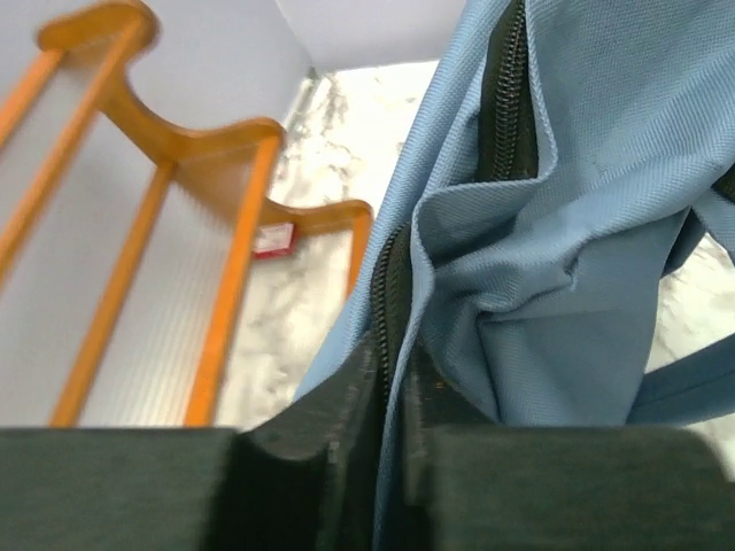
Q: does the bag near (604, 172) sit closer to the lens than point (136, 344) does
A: Yes
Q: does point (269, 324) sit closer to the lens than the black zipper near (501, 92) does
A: No
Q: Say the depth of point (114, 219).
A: I'd estimate 51.3 cm.
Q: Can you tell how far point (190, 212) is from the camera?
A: Depth: 58.7 cm.
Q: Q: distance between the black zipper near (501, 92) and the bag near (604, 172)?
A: Straight line: 5.7 cm.
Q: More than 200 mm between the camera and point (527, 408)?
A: No
